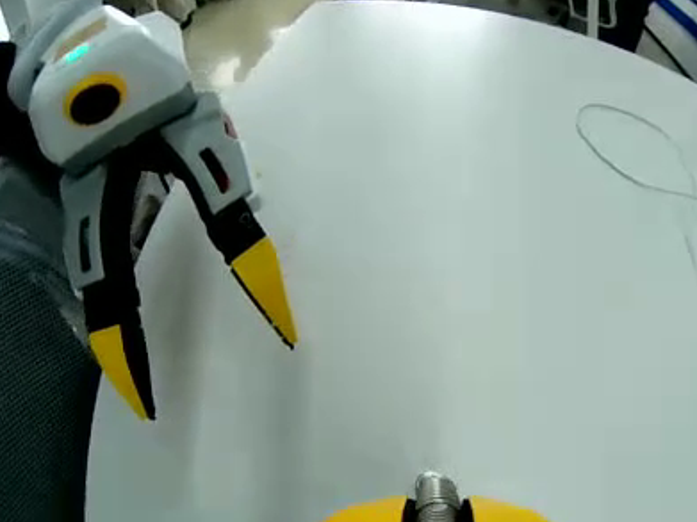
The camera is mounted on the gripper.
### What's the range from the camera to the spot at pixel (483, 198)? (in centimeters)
28.8 centimeters.

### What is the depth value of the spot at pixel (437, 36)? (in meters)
0.457 meters.

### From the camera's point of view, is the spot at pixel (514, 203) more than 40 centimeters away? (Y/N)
N.

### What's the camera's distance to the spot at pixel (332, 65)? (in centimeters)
42.0 centimeters.

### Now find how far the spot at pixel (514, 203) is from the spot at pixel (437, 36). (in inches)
12.8 inches.

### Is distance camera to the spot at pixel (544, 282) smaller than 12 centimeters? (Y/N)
N.

